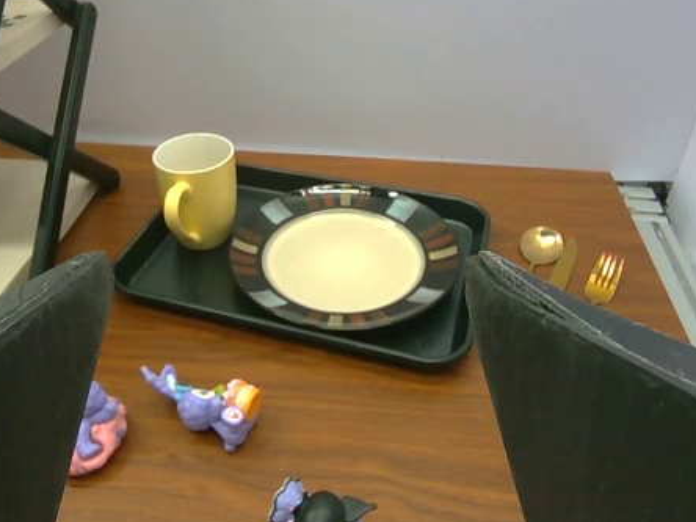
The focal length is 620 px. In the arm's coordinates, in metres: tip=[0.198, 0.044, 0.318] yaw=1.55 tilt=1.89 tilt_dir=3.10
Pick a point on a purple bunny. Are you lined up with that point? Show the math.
Purple bunny: at (203, 408)
Going straight down, the gripper lands: below the picture
Offset right in the picture ≈ -0.077 m
Offset up in the picture ≈ 0.177 m
Picture right, in the arm's axes = (cos(yaw), sin(yaw)) = (cos(1.55), sin(1.55)) = (0.021, 1.000)
Picture up, in the arm's axes = (-sin(yaw), cos(yaw)) = (-1.000, 0.021)
Move = offset right * picture right + offset up * picture up = -0.077 * (0.021, 1.000) + 0.177 * (-1.000, 0.021) = (-0.179, -0.073) m
Goal = tip + move = (0.198, 0.044) + (-0.179, -0.073) = (0.019, -0.029) m
Length of the move = sqrt((-0.179)^2 + (-0.073)^2) = 0.193 m
Lined up (within 0.02 m)? 0.193 >= 0.02, so no
